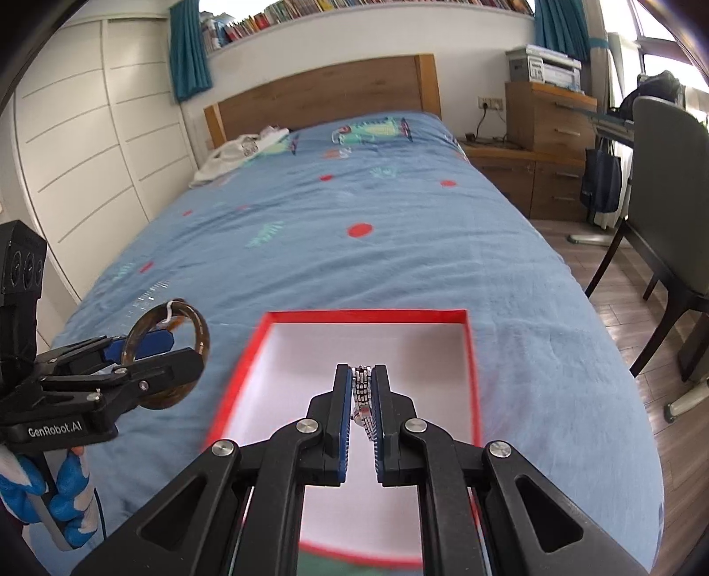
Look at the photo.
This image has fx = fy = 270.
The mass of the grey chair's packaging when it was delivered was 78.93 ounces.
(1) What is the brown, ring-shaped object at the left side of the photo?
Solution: It appears to be a glossy brown bangle or ring held by another gripper.
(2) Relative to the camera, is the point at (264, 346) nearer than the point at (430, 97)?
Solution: Yes
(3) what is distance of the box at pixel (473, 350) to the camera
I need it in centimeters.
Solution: 23.0 centimetres
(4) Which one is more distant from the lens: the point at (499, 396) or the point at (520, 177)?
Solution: The point at (520, 177)
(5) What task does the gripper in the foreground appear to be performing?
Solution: Holding a shiny metallic item over a tray
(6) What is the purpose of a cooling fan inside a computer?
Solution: A cooling fan moves air through the computer to carry heat away from its components.
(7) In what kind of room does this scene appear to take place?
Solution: A bedroom
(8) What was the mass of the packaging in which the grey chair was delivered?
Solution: 78.93 ounces
